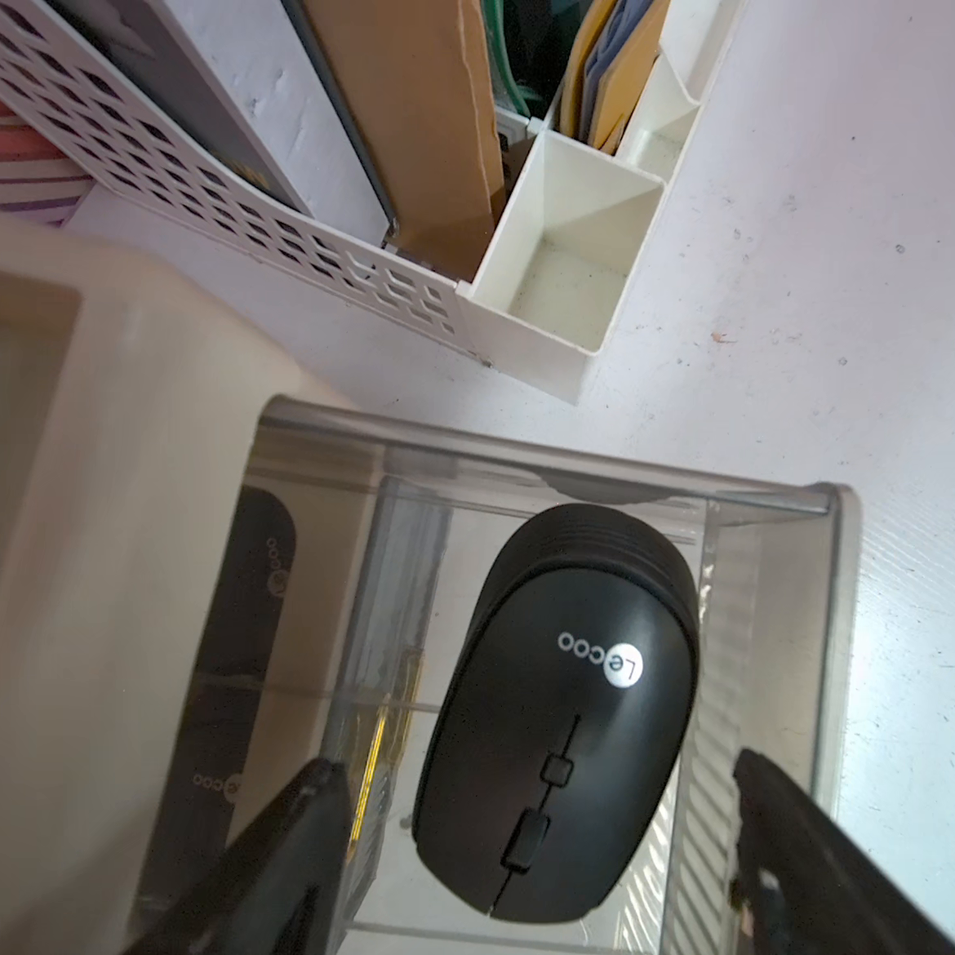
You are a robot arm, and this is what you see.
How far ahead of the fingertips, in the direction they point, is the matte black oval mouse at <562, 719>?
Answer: around 1.6 cm
